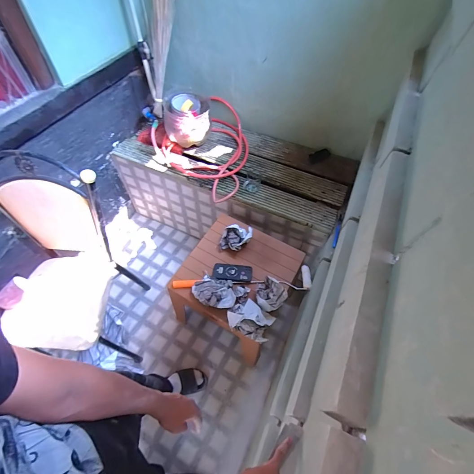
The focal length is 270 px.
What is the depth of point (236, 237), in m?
1.193
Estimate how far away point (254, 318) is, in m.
0.985
